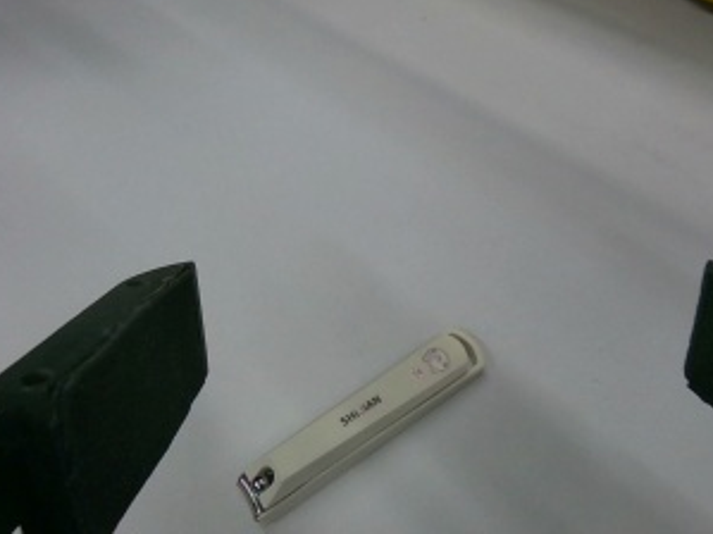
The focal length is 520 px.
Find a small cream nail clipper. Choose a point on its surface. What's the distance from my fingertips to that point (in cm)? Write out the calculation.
Where the fingertips would meet: at (438, 277), depth ≈ 11.2 cm
Small cream nail clipper: at (370, 425), depth ≈ 13.0 cm
Forward = object depth - fingertip depth = 13.0 - 11.2 = 1.8 cm
Right of the fingertips ≈ -1.5 cm
Down from the fingertips ≈ 3.8 cm
Total distance = √(forward² + right² + down²) = √(1.8² + (-1.5)² + 3.8²) = 4.5 cm
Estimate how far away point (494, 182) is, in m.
0.179
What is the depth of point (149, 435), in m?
0.076
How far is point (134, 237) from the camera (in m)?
0.177
